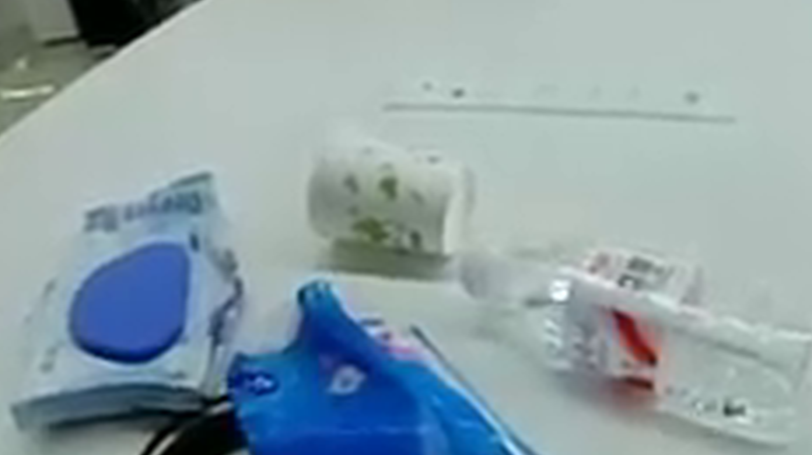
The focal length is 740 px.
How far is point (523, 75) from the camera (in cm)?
61.7
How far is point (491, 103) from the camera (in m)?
0.579
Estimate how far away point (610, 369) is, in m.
0.307
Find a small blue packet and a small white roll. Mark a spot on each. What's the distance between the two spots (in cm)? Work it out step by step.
Small blue packet: pixel (134, 316), depth ≈ 40.8 cm
Small white roll: pixel (390, 201), depth ≈ 40.2 cm
Offset across the image ≈ 15.6 cm
Depth offset = 40.8 − 40.2 = 0.6 cm
Straight-line distance = √(offset across the image² + depth offset²) = √(15.6² + 0.6²) = 15.6 cm
